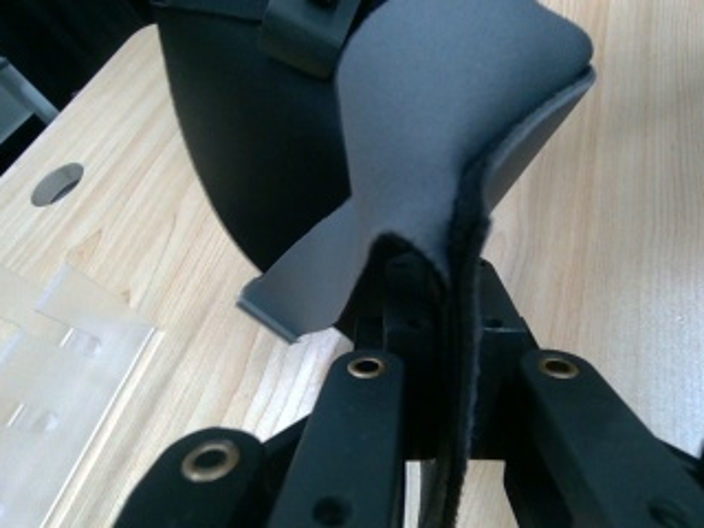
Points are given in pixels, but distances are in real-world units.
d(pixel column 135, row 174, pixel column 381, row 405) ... 15.2 inches
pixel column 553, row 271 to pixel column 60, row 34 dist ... 70.0 inches
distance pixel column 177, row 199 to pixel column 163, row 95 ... 6.2 inches
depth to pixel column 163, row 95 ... 18.0 inches
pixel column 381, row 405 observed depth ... 2.5 inches
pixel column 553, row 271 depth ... 8.9 inches
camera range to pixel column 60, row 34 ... 60.0 inches
